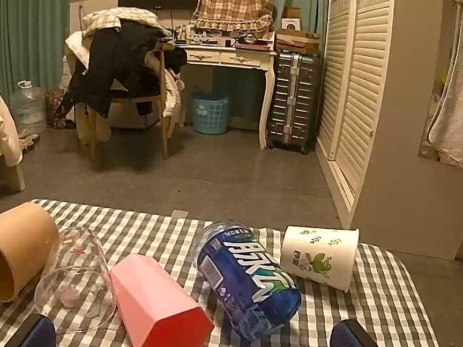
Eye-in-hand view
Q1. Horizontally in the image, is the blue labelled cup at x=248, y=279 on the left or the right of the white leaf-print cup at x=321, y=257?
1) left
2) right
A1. 1

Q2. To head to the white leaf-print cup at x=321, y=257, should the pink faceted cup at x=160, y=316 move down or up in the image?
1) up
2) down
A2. 1

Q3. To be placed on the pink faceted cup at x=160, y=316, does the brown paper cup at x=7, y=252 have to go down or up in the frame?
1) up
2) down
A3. 2

